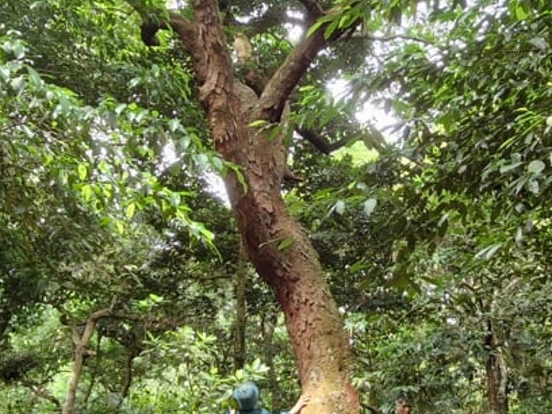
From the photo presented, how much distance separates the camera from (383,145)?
3249 millimetres

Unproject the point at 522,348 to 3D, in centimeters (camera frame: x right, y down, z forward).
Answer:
(301, 172, 689)

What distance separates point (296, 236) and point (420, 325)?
11.3ft

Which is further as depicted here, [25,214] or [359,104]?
[25,214]

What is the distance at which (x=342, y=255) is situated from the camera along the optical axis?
7703 mm

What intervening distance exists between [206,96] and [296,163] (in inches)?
128

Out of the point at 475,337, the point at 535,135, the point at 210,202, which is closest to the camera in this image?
the point at 535,135

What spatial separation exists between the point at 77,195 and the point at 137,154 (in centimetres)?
47

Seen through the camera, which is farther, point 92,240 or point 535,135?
point 92,240

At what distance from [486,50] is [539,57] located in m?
0.43

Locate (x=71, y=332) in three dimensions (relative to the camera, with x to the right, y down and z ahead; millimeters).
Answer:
(-3883, 2397, 11565)

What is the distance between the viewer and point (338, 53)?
826 centimetres

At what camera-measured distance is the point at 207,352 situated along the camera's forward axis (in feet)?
16.4

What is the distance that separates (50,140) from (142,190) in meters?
0.63

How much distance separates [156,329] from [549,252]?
607cm

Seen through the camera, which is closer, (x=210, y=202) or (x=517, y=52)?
(x=517, y=52)

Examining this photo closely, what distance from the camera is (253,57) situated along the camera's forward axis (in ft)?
23.6

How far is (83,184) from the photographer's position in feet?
11.2

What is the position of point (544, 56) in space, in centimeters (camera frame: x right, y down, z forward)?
(117, -66, 245)

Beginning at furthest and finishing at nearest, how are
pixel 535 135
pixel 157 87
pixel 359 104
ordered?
pixel 157 87 → pixel 359 104 → pixel 535 135

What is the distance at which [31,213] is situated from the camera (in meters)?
4.26

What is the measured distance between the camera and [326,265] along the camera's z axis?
7.87 m

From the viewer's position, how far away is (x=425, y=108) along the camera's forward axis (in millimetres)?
3081
